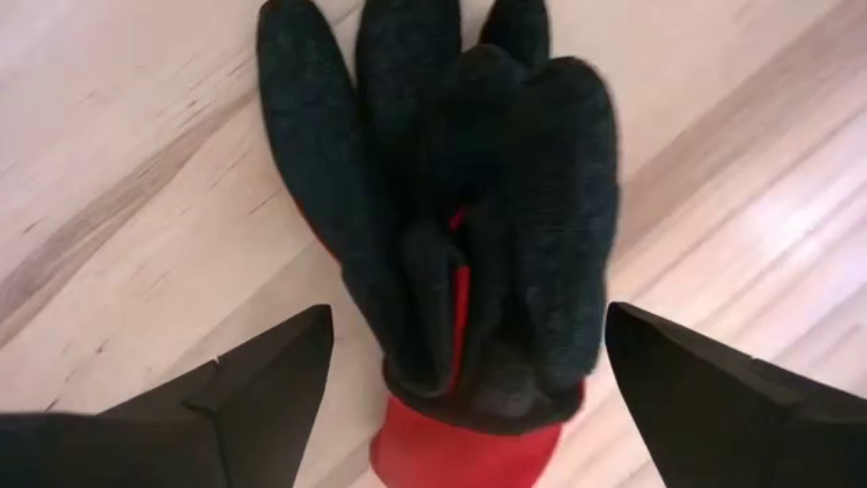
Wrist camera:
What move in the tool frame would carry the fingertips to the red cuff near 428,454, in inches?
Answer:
left: 0.4in; down: 2.0in; forward: 0.3in
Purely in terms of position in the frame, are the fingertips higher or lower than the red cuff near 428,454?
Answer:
higher
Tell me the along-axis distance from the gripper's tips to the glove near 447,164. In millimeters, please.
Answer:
approximately 16mm
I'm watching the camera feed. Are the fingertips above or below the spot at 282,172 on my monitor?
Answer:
below
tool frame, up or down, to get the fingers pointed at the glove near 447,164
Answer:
up
